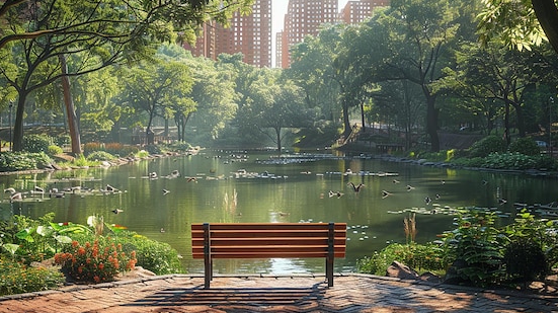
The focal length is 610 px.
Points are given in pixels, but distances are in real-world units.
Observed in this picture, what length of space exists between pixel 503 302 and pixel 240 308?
300 cm

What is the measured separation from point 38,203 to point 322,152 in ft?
156

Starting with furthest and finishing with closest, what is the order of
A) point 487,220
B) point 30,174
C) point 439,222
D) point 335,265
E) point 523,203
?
point 30,174 → point 523,203 → point 439,222 → point 335,265 → point 487,220

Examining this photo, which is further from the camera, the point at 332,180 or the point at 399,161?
the point at 399,161

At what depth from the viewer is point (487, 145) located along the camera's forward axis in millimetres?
42154

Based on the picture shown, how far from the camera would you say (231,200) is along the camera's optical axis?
2337 centimetres

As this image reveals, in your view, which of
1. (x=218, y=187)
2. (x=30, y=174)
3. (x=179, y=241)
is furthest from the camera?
(x=30, y=174)

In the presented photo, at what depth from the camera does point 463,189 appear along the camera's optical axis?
88.2 feet

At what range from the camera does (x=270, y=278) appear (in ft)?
27.8

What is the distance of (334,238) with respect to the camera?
782 centimetres

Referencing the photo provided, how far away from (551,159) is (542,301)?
30343mm

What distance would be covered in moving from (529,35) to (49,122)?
72.4 m

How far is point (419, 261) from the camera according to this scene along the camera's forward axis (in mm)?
10233

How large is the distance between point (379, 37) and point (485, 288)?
47051mm

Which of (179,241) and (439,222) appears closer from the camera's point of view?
(179,241)

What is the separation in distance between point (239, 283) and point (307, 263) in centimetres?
431

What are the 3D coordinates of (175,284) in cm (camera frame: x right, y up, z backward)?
(-137, -170, -806)

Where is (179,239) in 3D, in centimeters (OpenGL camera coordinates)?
(-243, -203, -1482)

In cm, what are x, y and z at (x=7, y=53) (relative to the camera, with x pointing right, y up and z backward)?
(-1621, 617, -3584)

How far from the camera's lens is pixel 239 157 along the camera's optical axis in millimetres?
57693

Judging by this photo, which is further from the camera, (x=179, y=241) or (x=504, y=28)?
(x=179, y=241)

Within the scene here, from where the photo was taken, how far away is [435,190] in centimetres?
2653

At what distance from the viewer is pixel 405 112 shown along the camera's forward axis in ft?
199
